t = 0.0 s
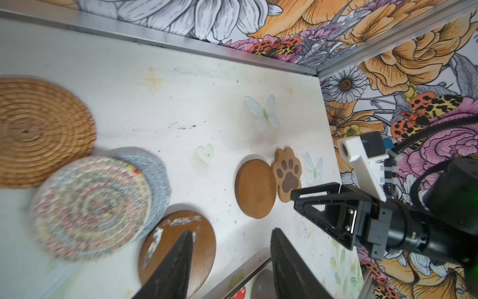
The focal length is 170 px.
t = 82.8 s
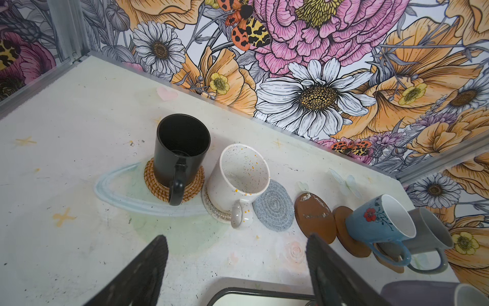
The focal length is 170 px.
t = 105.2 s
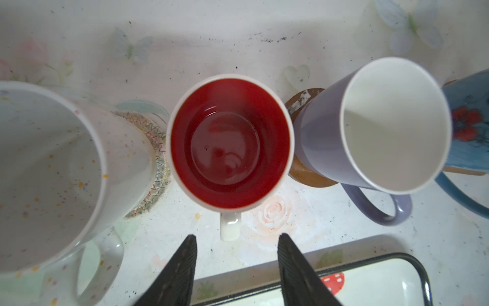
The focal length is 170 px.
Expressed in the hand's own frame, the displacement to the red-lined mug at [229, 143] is 7 millimeters left, 8 millimeters up and 108 millimeters forward.
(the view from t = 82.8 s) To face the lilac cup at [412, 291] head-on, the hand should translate 226 millimeters right and 166 millimeters down.
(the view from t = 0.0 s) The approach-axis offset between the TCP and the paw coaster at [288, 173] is 277 millimeters.
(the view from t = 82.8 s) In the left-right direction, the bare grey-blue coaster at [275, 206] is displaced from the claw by 84 millimeters right.
